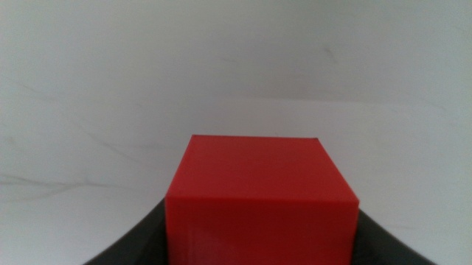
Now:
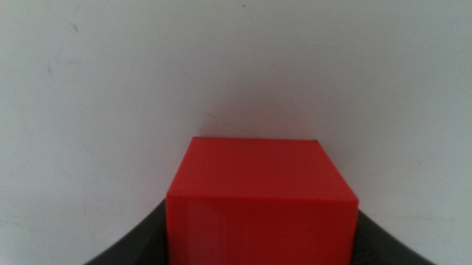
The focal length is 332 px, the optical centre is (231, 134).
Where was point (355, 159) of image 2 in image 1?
[90, 109]
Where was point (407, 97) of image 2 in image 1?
[117, 67]
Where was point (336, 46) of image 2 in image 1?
[67, 34]
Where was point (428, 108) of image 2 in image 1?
[132, 75]
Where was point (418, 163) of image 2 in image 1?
[132, 112]
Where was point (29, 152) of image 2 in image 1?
out of view
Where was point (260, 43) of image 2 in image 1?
[19, 31]
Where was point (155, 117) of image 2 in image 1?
out of view
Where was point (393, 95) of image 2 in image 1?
[108, 66]
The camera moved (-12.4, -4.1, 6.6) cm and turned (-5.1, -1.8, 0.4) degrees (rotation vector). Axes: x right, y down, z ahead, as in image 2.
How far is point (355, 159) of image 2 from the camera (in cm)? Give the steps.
Match in image 1: (90, 109)
Lens distortion: small
Corrected for the turn = (90, 109) rotated by (5.1, 1.8, -0.4) degrees = (100, 80)
Parallax in x = 100 - 355 = -255 px
Pixels from centre = 100 - 231 = -131 px
Depth = (focal length × move right - pixels from centre × move ahead) / parallax = (332 × (-12.4) - (-131) × 6.6) / (-255) = (-4116.8 - (-864.6)) / (-255) = -3252.2 / (-255) = 12.8 cm
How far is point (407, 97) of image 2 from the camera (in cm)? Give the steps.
Match in image 1: (117, 67)
Lens distortion: small
Corrected for the turn = (117, 67) rotated by (5.1, 1.8, -0.4) degrees = (126, 37)
Parallax in x = 126 - 407 = -281 px
Pixels from centre = 126 - 231 = -105 px
Depth = (focal length × move right - pixels from centre × move ahead) / parallax = (332 × (-12.4) - (-105) × 6.6) / (-281) = (-4116.8 - (-693)) / (-281) = -3423.8 / (-281) = 12.2 cm
